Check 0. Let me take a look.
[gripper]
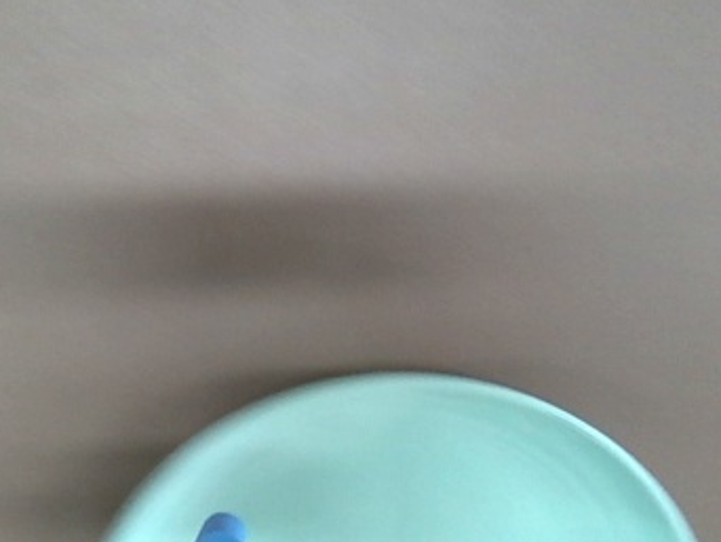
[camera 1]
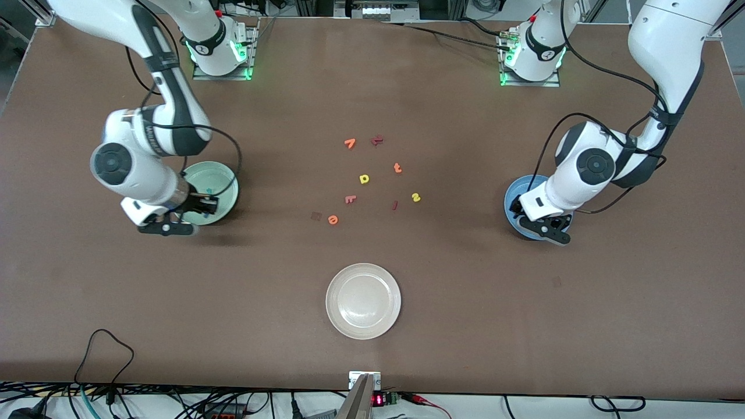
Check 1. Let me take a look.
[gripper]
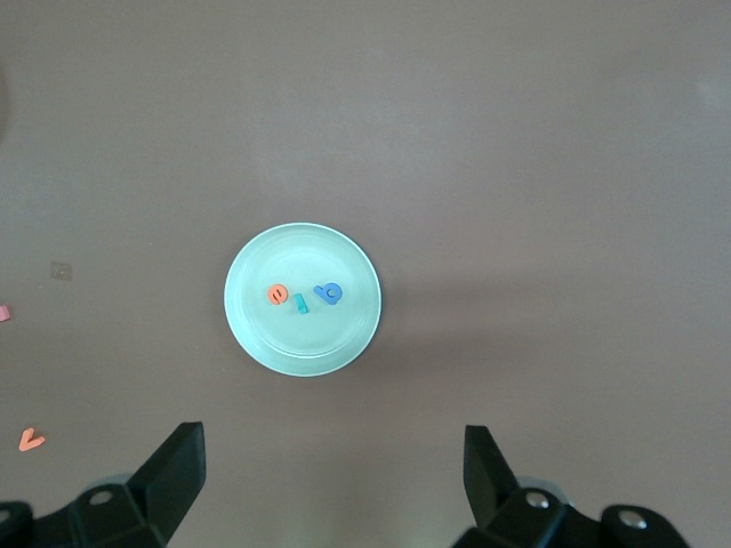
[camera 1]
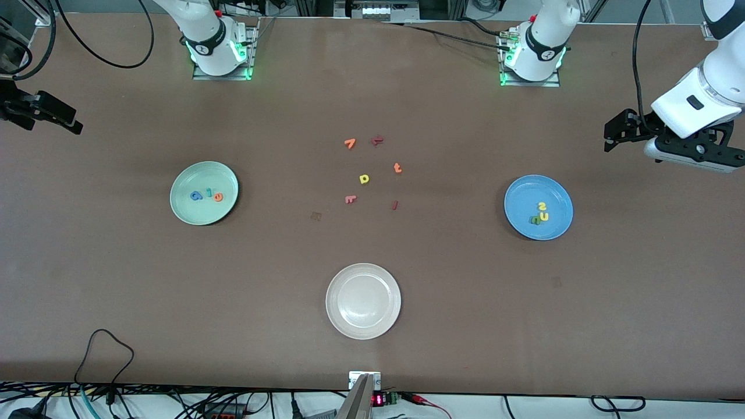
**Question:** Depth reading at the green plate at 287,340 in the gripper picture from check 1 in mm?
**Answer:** Approx. 586 millimeters.

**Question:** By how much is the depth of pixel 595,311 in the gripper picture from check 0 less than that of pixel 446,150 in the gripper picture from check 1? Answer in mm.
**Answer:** 286 millimeters.

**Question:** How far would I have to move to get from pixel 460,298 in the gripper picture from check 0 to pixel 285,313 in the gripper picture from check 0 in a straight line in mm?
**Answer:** Approx. 54 millimeters.

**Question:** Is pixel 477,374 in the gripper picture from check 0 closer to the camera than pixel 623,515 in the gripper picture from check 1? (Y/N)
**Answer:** N.

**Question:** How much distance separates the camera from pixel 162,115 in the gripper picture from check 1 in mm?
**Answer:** Approx. 549 millimeters.

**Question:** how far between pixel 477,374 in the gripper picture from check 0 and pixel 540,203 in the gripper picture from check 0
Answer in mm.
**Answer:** Approx. 56 millimeters.

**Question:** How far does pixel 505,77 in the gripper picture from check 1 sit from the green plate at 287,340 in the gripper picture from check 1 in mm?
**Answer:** Approx. 428 millimeters.

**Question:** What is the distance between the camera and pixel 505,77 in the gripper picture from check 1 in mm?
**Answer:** Approx. 529 millimeters.

